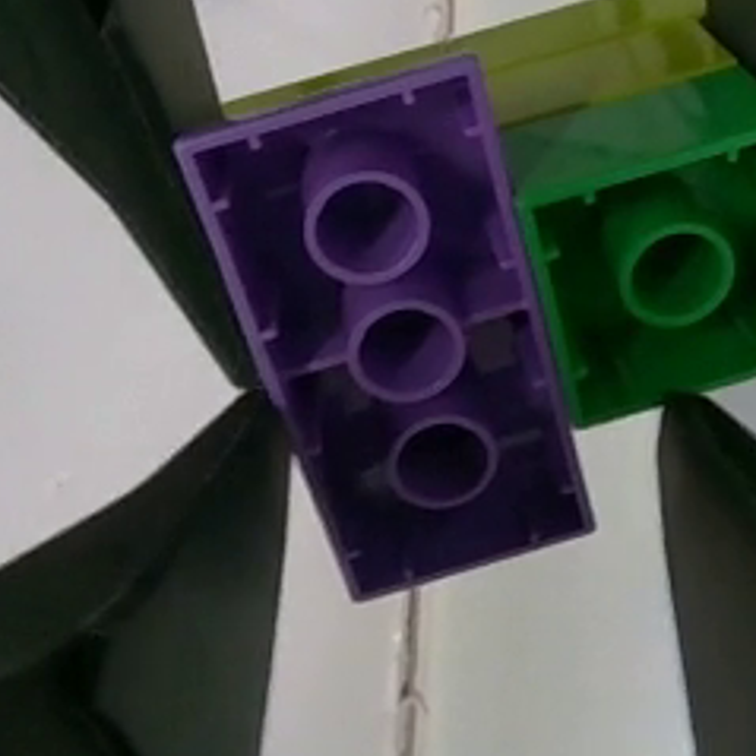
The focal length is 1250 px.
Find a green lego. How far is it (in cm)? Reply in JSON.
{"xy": [659, 200], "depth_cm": 14.3}
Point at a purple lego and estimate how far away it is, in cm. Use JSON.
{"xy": [352, 204], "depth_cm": 14.1}
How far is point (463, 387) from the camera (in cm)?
15.0
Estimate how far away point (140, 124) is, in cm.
12.5
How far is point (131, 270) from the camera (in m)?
0.429
